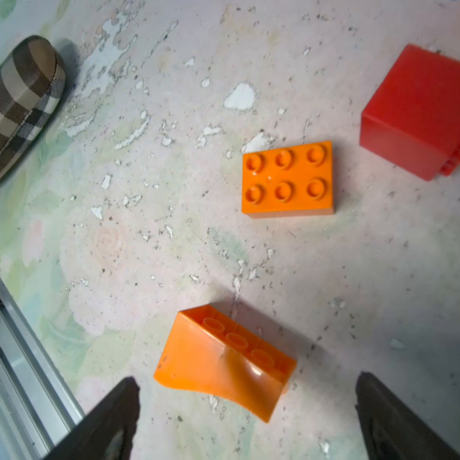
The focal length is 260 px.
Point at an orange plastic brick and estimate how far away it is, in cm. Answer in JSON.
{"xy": [218, 360], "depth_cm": 12.8}
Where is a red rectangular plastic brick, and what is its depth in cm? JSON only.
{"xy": [432, 106], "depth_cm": 10.2}
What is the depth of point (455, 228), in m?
0.121
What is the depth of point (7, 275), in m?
0.259
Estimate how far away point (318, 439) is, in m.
0.136
